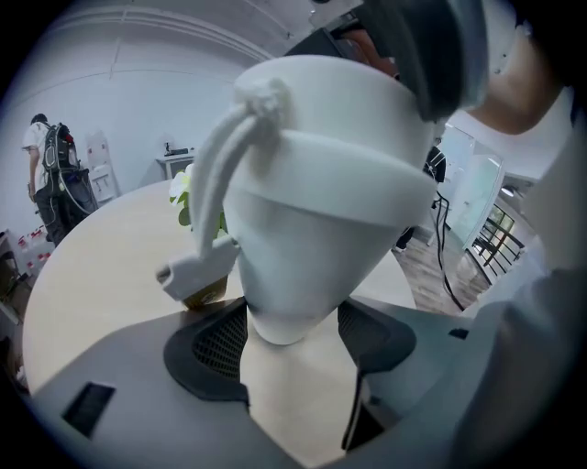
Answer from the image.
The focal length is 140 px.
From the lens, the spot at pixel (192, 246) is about 8.9 inches away.
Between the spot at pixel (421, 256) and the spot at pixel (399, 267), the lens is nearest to the spot at pixel (399, 267).
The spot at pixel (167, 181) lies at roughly 19.9 inches from the camera.
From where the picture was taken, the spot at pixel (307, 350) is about 5.0 inches away.
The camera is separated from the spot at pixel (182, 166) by 69.6 inches.
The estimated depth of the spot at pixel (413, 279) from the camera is 49.4 inches.
